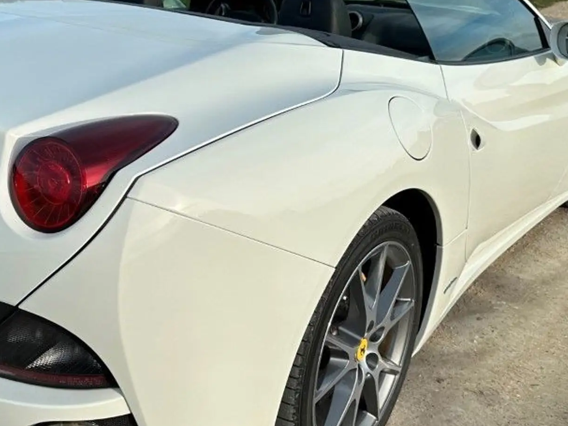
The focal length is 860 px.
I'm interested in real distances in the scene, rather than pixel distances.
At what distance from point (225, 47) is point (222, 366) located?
2.82ft

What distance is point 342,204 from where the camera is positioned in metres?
2.12

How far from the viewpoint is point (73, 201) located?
167 centimetres

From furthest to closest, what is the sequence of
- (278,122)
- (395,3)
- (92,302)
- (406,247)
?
1. (395,3)
2. (406,247)
3. (278,122)
4. (92,302)

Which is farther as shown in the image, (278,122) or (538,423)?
(538,423)

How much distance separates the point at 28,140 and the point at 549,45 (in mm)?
2543

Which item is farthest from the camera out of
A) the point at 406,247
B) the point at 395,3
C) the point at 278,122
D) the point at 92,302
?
the point at 395,3

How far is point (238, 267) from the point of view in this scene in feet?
6.05

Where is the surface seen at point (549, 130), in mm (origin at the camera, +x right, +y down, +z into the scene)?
(1044, -330, 3598)

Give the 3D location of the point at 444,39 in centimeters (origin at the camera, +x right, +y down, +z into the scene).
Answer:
(54, -59, 304)

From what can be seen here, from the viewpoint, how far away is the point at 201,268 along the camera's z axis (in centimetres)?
177

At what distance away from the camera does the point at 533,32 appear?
358 cm

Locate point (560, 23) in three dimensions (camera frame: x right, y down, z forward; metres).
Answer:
(1.17, -0.81, 3.86)

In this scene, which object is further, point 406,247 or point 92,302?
point 406,247

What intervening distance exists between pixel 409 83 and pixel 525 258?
196 centimetres

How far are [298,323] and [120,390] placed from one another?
0.48 meters

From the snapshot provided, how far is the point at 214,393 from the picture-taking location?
6.21ft

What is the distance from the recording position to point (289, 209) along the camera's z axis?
1.96 meters

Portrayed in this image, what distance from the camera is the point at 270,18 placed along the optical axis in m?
3.39

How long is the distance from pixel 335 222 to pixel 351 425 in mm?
727

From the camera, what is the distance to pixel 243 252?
1.85 meters

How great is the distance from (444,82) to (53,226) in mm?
1511

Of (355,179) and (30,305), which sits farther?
(355,179)
